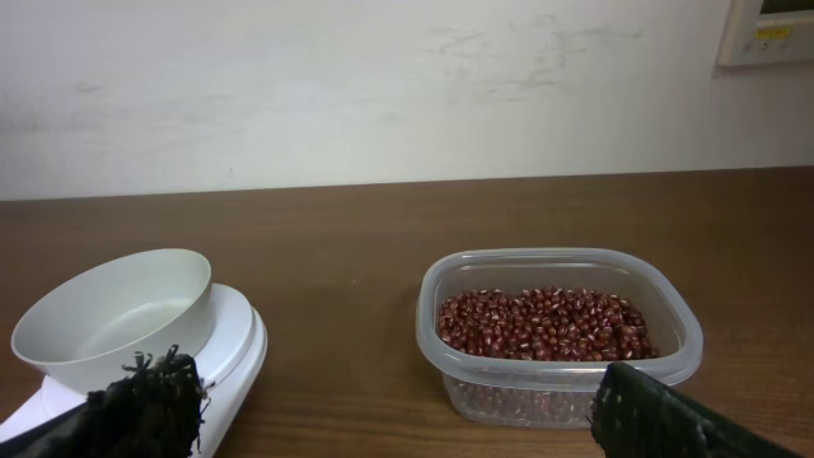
**Question:** Would the scale at (230, 356) remain out ahead of the end effector after it moves 0.09 meters forward?
**Answer:** Yes.

**Question:** Identify whether the scale at (230, 356) is left or right of the gripper in the image.
**Answer:** left

